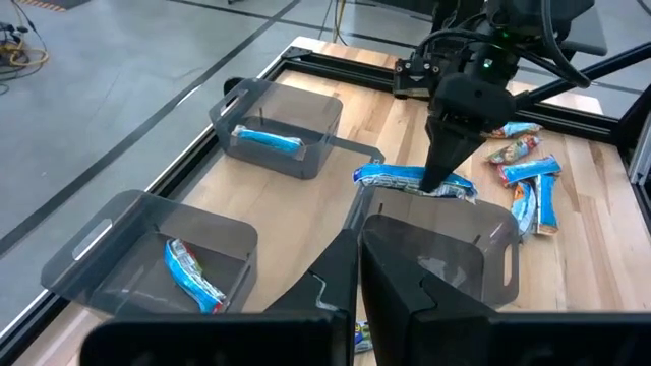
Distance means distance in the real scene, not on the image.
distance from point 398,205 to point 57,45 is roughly 329.9 centimeters
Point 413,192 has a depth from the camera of 35.4 centimeters.
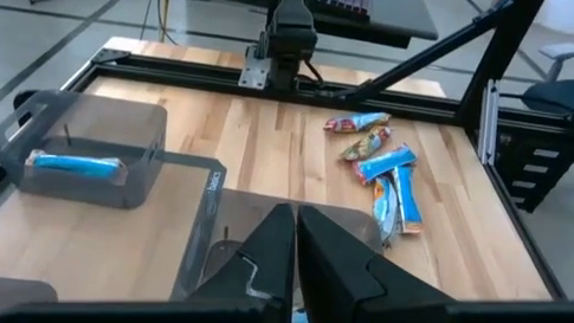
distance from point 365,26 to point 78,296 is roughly 84.9 centimeters
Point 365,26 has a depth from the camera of 95.9 centimeters.
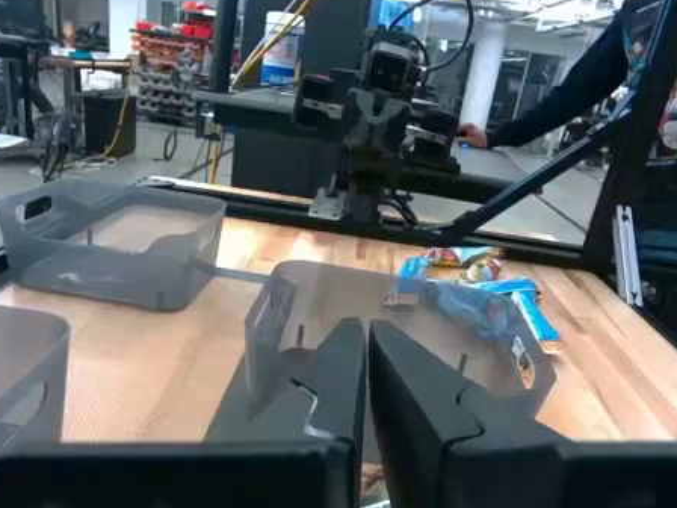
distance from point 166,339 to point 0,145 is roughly 373.7 centimeters
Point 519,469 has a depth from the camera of 4.2 centimeters.
